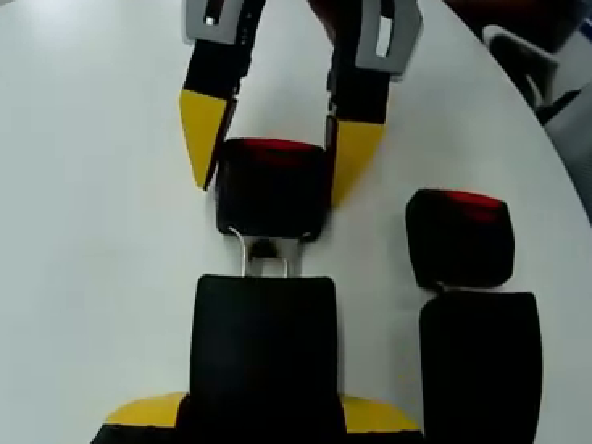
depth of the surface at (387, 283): 155 mm
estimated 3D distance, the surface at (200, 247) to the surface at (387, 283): 90 mm
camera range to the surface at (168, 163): 184 mm
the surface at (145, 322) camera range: 134 mm
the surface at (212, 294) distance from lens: 106 mm
